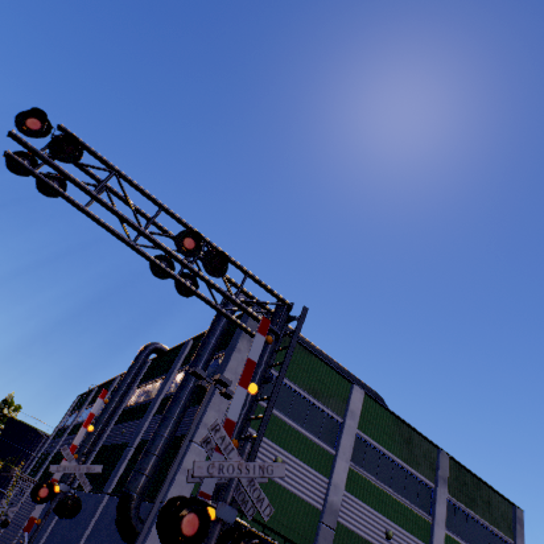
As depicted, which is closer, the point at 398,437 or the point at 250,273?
the point at 250,273

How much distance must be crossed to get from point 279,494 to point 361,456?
611 centimetres

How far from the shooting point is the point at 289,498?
21702 mm

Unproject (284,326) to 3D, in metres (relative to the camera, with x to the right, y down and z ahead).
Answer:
(0.34, 1.56, 12.23)

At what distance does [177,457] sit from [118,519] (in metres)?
3.31

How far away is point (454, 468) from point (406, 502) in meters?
5.53

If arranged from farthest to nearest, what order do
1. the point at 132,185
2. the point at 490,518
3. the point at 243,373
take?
the point at 490,518 > the point at 132,185 > the point at 243,373

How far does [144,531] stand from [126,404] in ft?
60.1

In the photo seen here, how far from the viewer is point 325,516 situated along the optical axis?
22280 mm

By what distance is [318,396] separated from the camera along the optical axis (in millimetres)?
24794

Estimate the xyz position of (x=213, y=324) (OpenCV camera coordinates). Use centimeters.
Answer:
(-325, 285, 2345)

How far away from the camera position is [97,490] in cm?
2634

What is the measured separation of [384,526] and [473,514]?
325 inches

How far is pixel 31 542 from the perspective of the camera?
1586cm

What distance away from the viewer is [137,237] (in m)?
10.4

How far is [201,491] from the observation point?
25.3 feet

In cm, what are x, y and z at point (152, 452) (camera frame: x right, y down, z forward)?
(-529, 790, 1938)

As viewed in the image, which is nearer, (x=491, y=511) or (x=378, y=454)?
(x=378, y=454)

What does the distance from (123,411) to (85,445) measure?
361 cm

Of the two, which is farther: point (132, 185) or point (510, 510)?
point (510, 510)

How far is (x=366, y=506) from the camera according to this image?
79.5 ft

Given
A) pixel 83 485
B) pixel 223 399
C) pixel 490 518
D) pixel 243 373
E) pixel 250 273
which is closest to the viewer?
pixel 243 373

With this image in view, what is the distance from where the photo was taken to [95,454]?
103 feet
